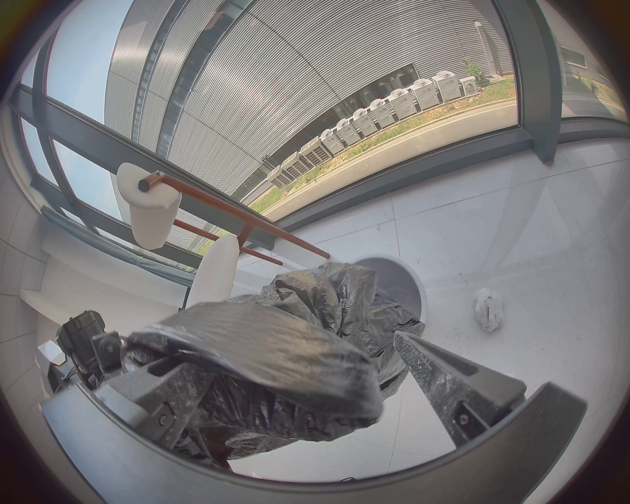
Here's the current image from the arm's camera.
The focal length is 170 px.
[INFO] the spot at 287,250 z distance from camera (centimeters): 100.3
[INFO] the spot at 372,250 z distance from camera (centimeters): 63.4
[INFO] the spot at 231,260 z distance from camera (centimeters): 43.5
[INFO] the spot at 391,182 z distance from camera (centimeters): 62.4
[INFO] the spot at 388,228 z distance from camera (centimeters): 62.0
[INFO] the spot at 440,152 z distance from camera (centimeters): 50.3
